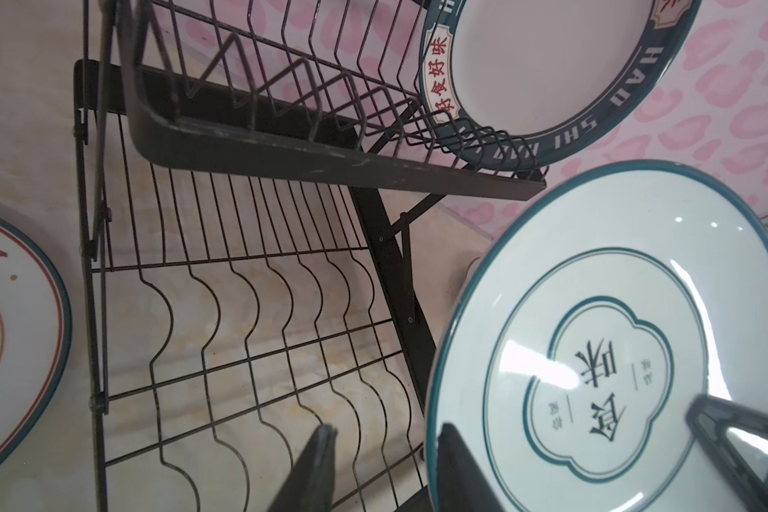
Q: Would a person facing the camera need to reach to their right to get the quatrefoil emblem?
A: no
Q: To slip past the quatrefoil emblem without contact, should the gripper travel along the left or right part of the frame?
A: left
